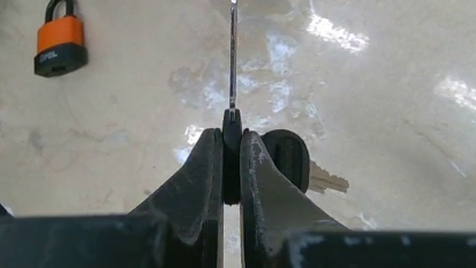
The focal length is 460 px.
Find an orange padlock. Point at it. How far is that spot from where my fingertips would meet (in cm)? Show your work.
Where the fingertips would meet: pixel (233, 140), depth ≈ 14.9 cm
Orange padlock: pixel (60, 46), depth ≈ 37.0 cm
Ahead = object depth − fingertip depth = 37.0 − 14.9 = 22.1 cm
Right of the fingertips ≈ -14.3 cm
Down from the fingertips ≈ -5.0 cm
Distance = √(ahead² + right² + down²) = √(22.1² + (-14.3)² + (-5.0)²) = 26.8 cm
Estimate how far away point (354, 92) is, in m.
0.280
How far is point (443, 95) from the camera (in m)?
0.257
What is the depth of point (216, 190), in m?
0.093
